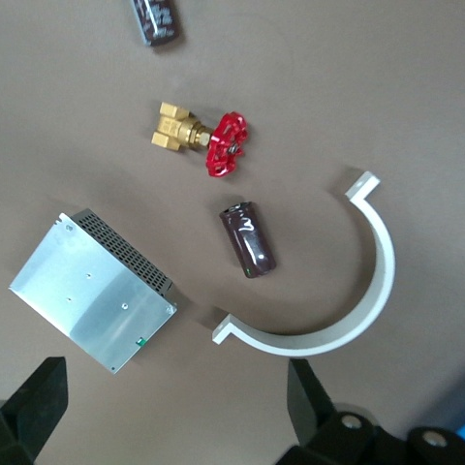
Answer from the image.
Operator: Is the dark electrolytic capacitor located at (241,223) on the gripper's line, within 2 inches? Write 1 for yes and 0 for no.
Robot: 0
Operator: Would you say the perforated grey metal box located at (97,290) is left or right of the gripper?
Robot: left
Operator: Quick one: in the hand's frame, is the red-handled brass valve located at (179,128) up or down from the tool line, and how far? Give it in inches.
Robot: 5.4 up
Operator: Where along the depth axis is the perforated grey metal box located at (97,290), counting from the camera? Give it in inches.
Robot: 13.2
Operator: How far ahead of your fingertips is the red-handled brass valve located at (179,128), counting only the way the gripper faces? Give it in inches.
Robot: 5.8
Operator: How far ahead of the fingertips is the dark electrolytic capacitor located at (241,223), measured along the gripper's pointing direction? Give it in inches.
Robot: 6.1
